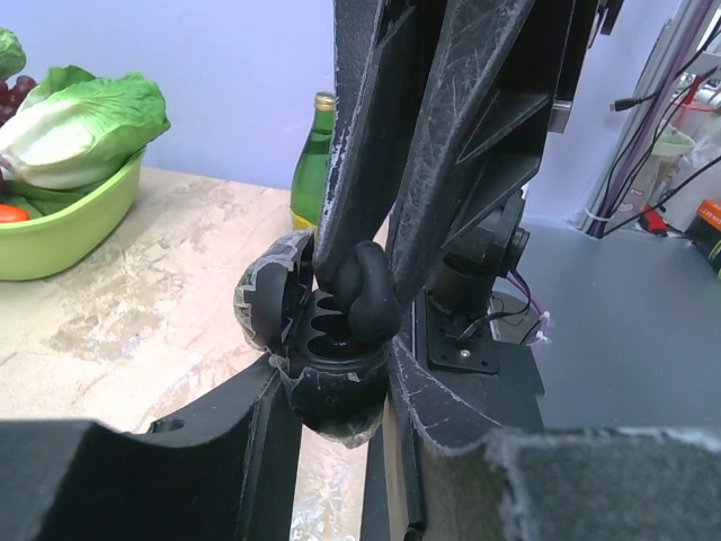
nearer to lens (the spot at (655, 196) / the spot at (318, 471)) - the spot at (318, 471)
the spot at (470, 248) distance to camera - 41.0 centimetres
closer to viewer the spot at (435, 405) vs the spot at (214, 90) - the spot at (435, 405)
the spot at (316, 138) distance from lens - 52.0 centimetres
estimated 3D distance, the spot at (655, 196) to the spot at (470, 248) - 50.4 centimetres
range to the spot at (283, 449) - 9.5 centimetres
